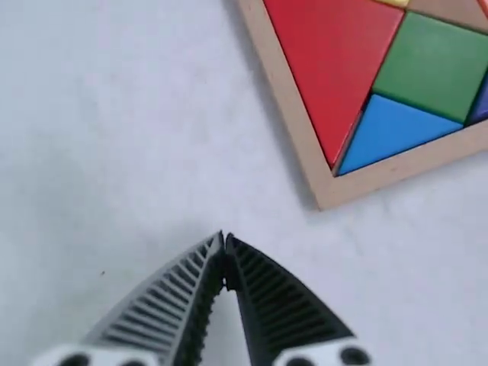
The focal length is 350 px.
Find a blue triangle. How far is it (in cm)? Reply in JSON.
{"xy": [392, 127], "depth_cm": 13.5}
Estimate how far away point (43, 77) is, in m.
0.161
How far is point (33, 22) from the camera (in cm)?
16.5
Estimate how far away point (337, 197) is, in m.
0.136
